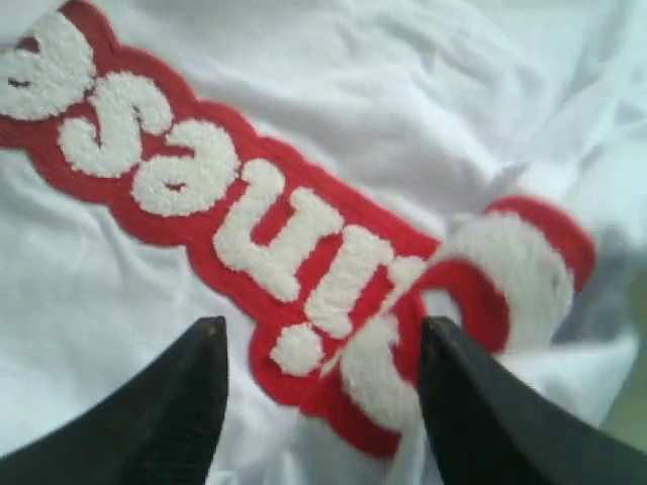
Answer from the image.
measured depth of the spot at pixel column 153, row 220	21.1 centimeters
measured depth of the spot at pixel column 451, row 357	9.6 centimeters
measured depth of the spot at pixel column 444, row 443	10.2 centimeters
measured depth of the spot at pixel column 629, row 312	20.4 centimeters
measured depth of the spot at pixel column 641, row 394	21.0 centimeters
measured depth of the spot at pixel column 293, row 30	22.5 centimeters
